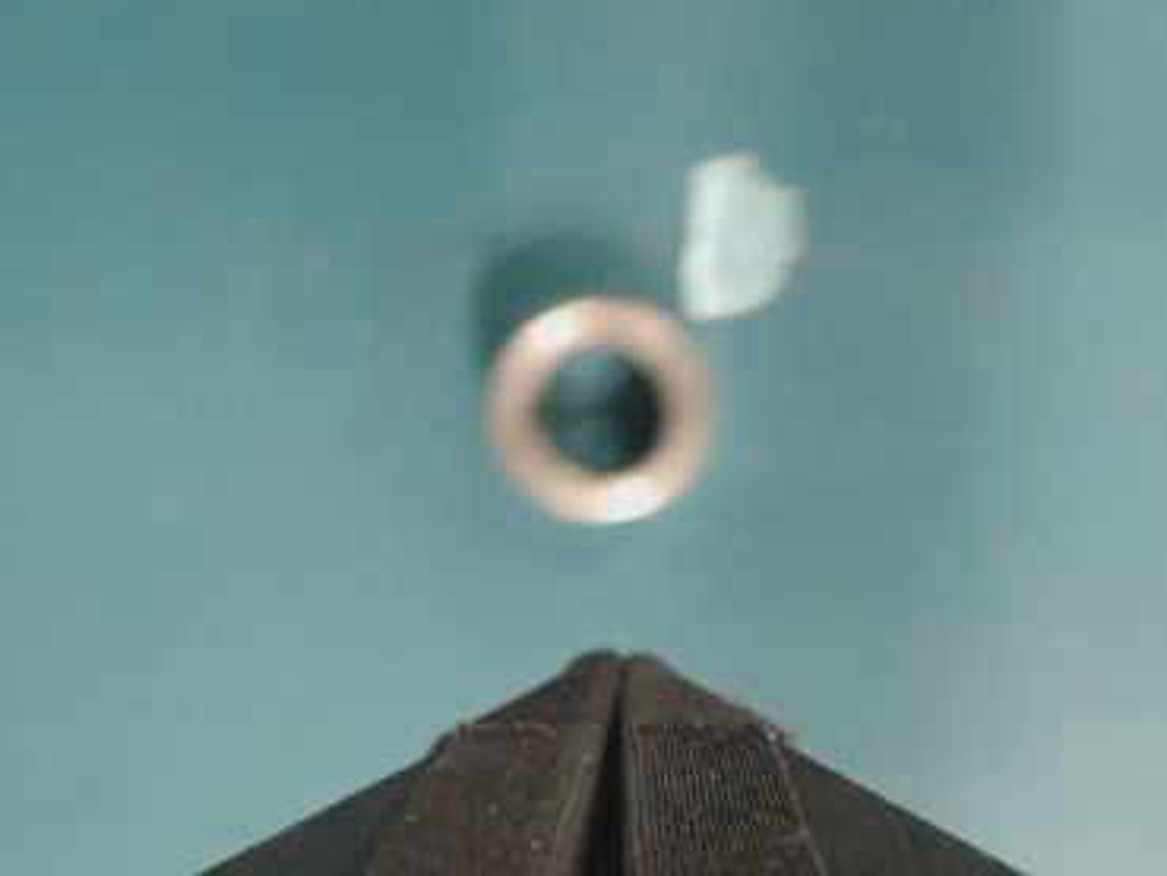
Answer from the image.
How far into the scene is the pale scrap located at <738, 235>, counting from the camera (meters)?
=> Approximately 0.219 m.
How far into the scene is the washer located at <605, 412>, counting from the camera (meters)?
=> Approximately 0.225 m.
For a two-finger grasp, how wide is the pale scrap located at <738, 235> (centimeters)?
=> I'd put it at 1.3 cm.
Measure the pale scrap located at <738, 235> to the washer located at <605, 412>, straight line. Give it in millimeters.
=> 24 mm or so.
